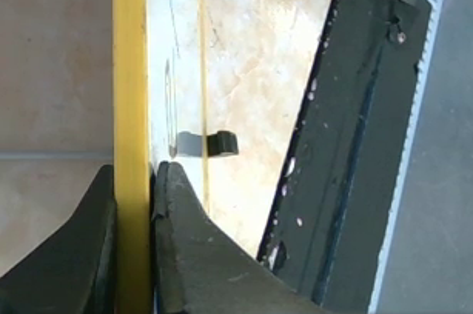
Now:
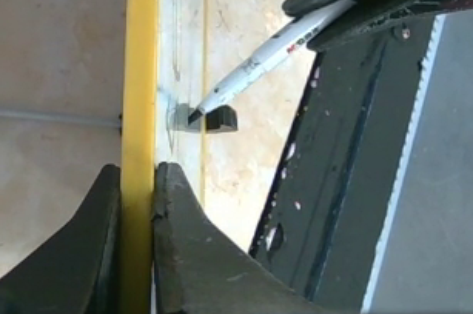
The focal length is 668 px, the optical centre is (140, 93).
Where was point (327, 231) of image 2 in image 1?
[329, 245]
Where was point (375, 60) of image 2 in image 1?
[371, 67]
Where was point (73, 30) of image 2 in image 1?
[65, 62]
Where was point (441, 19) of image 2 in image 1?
[435, 18]
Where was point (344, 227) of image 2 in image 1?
[346, 239]
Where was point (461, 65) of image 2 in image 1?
[456, 64]
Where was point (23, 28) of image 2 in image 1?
[15, 65]
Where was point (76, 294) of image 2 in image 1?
on the gripper
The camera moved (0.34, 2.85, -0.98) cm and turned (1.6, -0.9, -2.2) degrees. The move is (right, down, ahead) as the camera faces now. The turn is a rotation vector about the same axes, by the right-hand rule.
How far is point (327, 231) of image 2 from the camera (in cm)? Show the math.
Same point in image 1: (329, 245)
Lens distortion: small
Corrected for the turn = (329, 245) rotated by (-1.6, 0.9, 2.2) degrees = (335, 273)
Shift in y = 273 − 231 = 42 px
Pixels from centre = 273 − 93 = 180 px
Depth = (focal length × move down − pixels from centre × move ahead) ÷ shift = (668 × 2.85 − 180 × (-0.98)) ÷ 42 = (1903.8 − (-176.4)) ÷ 42 = 2080.2 ÷ 42 = 49.5 cm
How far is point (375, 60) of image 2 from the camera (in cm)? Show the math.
Same point in image 1: (371, 67)
Lens distortion: small
Corrected for the turn = (371, 67) rotated by (-1.6, 0.9, 2.2) degrees = (383, 95)
Shift in y = 95 − 60 = 35 px
Pixels from centre = 95 − 93 = 2 px
Depth = (focal length × move down − pixels from centre × move ahead) ÷ shift = (668 × 2.85 − 2 × (-0.98)) ÷ 35 = (1903.8 − (-1.96)) ÷ 35 = 1905.76 ÷ 35 = 54.5 cm
